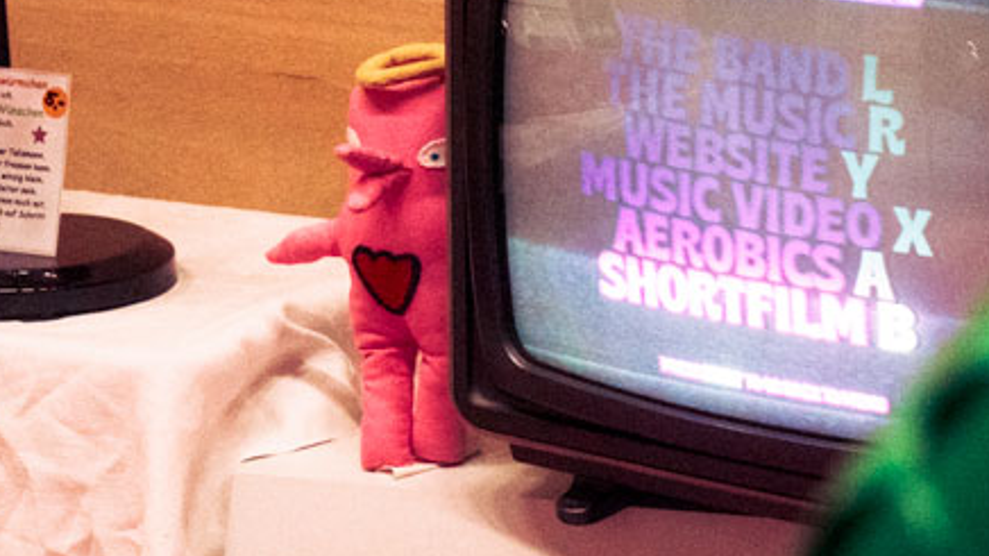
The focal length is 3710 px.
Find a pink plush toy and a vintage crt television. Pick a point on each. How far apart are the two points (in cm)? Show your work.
Pink plush toy: pixel (395, 257), depth ≈ 171.1 cm
Vintage crt television: pixel (831, 89), depth ≈ 149.7 cm
Offset across the image ≈ 21.3 cm
Depth offset = 171.1 - 149.7 = 21.4 cm
Straight-line distance = √(offset across the image² + depth offset²) = √(21.3² + 21.4²) = 30.2 cm
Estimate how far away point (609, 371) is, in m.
1.595
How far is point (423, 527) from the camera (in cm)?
163.1
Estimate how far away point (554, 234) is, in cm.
158.8
